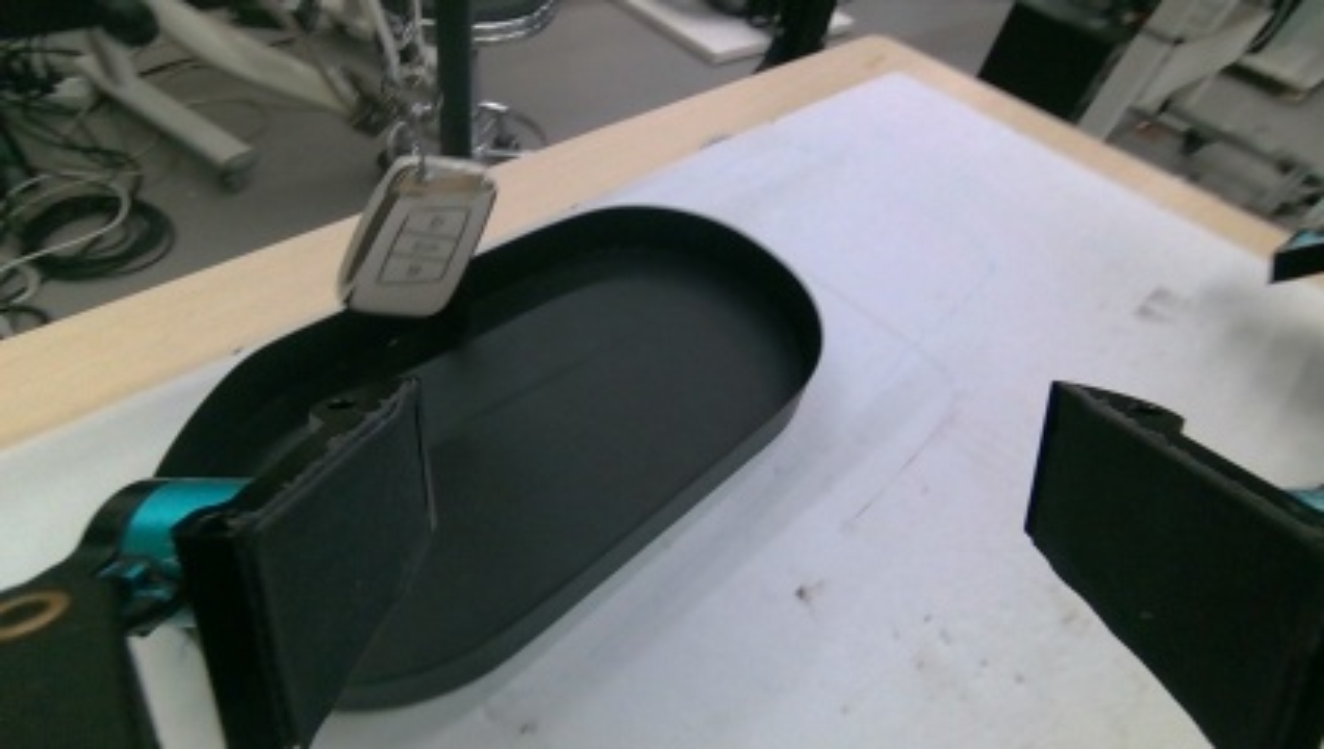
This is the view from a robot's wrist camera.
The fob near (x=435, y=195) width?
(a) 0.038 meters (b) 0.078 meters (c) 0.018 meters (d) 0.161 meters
a
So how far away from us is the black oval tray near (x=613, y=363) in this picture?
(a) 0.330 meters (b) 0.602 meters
a
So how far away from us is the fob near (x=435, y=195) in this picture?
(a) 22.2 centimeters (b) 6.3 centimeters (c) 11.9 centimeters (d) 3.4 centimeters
a
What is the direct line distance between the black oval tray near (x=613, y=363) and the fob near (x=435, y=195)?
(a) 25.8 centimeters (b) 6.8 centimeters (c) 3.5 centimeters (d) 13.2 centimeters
d
